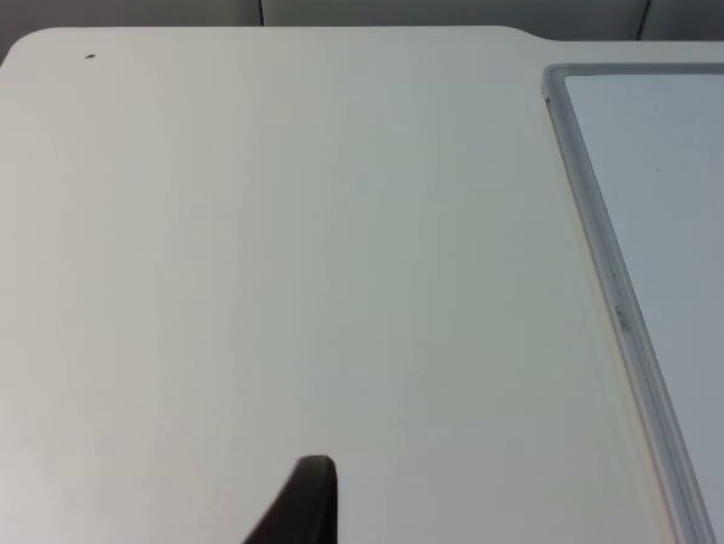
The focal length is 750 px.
<question>So which is further, the spot at pixel x=493, y=14 or the spot at pixel x=239, y=176?
A: the spot at pixel x=239, y=176
B: the spot at pixel x=493, y=14</question>
<answer>B</answer>
<question>So which is further, the spot at pixel x=454, y=80 or the spot at pixel x=717, y=38?
A: the spot at pixel x=717, y=38
B: the spot at pixel x=454, y=80</question>
<answer>A</answer>
<question>The spot at pixel x=454, y=80 to the spot at pixel x=493, y=14, how far?
A: 153mm
B: 337mm
C: 227mm</question>
<answer>A</answer>
<question>I'd like the distance from the camera to the spot at pixel x=236, y=416.
A: 438mm
B: 950mm
C: 2059mm
D: 202mm</question>
<answer>A</answer>
<question>camera to the spot at pixel x=3, y=449 distance pls
A: 424mm
B: 198mm</question>
<answer>A</answer>
<question>For this image, determine the depth of the spot at pixel x=431, y=506.
A: 208mm
B: 400mm</question>
<answer>B</answer>
<question>How far would I have to move to get from the spot at pixel x=239, y=176 to the spot at pixel x=3, y=449 in a straight line?
A: 259mm
B: 124mm
C: 59mm</question>
<answer>A</answer>
